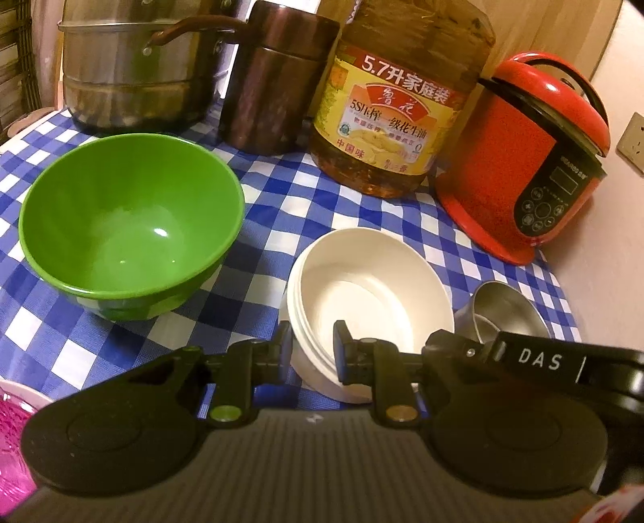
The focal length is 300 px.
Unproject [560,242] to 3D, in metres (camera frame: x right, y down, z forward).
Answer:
(0.448, -0.023, 0.412)

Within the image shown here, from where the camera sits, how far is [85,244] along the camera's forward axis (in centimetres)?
18.0

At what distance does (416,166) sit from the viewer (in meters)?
0.34

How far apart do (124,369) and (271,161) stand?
11.47 inches

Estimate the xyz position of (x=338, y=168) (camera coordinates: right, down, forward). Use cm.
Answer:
(2.9, -10.5, 35.5)

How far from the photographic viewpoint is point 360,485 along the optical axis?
1.58 inches

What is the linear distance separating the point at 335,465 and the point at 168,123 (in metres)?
0.41

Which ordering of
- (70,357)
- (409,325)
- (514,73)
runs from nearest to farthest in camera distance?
(70,357)
(409,325)
(514,73)

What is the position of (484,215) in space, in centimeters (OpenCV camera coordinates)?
(22.7, -5.3, 35.5)

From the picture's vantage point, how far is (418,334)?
0.21m

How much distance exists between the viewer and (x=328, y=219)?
315 mm

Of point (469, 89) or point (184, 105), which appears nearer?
point (469, 89)

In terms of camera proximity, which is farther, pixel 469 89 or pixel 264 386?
pixel 469 89

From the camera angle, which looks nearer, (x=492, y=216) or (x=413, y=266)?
(x=413, y=266)

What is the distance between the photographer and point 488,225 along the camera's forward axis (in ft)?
1.18

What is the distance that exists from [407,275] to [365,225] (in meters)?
0.12

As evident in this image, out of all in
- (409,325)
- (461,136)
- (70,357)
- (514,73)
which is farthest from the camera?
(461,136)

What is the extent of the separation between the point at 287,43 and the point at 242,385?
347 mm

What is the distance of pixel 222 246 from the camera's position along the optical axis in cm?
15.3

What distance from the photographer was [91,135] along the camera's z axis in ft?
0.95

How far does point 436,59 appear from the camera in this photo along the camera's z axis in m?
0.24

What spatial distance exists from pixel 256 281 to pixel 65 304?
0.517 feet

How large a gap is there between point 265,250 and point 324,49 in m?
0.25
